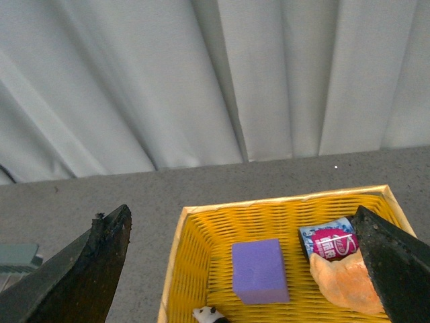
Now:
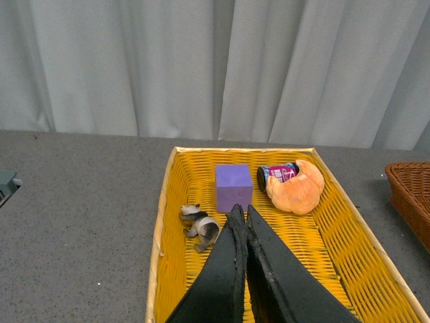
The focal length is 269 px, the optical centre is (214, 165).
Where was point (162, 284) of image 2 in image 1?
out of view
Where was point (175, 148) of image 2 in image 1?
[185, 209]
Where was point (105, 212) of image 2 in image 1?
[116, 303]
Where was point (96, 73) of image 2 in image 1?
[82, 121]
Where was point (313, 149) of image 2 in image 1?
[386, 187]
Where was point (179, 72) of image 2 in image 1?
[173, 99]
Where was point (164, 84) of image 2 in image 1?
[163, 113]
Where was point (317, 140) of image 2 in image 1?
[396, 140]
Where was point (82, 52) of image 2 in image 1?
[57, 102]
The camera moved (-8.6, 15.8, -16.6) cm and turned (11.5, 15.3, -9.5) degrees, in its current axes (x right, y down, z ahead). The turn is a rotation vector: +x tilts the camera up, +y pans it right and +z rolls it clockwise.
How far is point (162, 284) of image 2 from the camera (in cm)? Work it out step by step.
In image 1: out of view, so can't triangulate
Depth ≈ 29.6 cm
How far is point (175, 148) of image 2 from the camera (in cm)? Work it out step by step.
In image 1: (185, 209)
Lens distortion: small
Corrected for the turn = (185, 209) rotated by (-11.5, -15.3, 9.5) degrees = (91, 260)
Parallax in y = 260 - 148 = 112 px
Pixels from centre = 260 - 165 = 95 px
Depth = (focal length * move down - pixels from centre * move ahead) / parallax = (269 * 15.8 - 95 * (-16.6)) / 112 = (4250.2 - (-1577)) / 112 = 5827.2 / 112 = 52.0 cm
